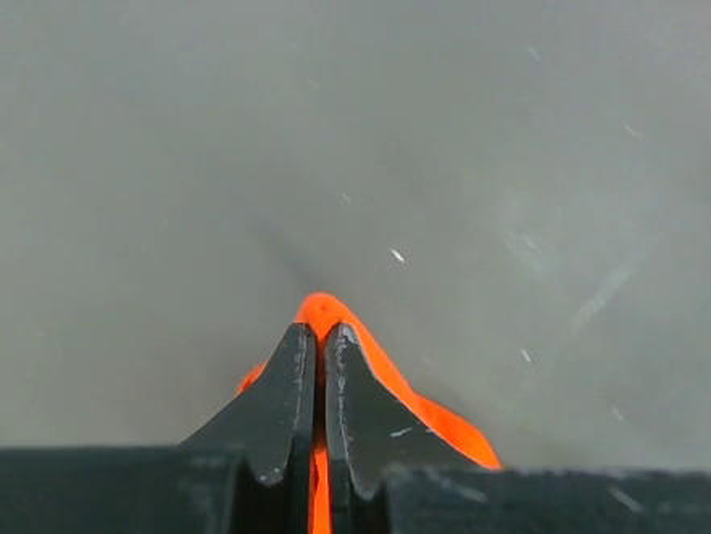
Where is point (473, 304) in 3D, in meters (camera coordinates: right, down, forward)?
(0.078, 0.025, 0.424)

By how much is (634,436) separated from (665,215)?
149 millimetres

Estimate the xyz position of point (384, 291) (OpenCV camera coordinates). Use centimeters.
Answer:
(1.9, 1.6, 42.1)

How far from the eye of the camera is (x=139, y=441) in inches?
15.92

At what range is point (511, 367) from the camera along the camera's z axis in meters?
0.424

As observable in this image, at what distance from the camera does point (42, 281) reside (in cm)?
40.6

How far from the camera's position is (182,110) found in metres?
0.418

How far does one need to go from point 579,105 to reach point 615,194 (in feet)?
0.213

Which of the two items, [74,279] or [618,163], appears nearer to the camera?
[74,279]

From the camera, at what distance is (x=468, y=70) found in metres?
0.433

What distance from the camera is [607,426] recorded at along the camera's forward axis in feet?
1.397

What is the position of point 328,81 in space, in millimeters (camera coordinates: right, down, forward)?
(-19, -126, 426)

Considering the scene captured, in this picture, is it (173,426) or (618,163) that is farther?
(618,163)

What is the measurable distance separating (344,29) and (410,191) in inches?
4.72

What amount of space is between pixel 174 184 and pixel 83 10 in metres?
0.138

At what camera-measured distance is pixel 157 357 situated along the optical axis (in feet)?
1.339

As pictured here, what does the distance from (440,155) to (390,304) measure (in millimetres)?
106

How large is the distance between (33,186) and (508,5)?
1.139 ft

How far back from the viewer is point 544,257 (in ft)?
1.408

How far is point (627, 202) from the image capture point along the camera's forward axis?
435 mm
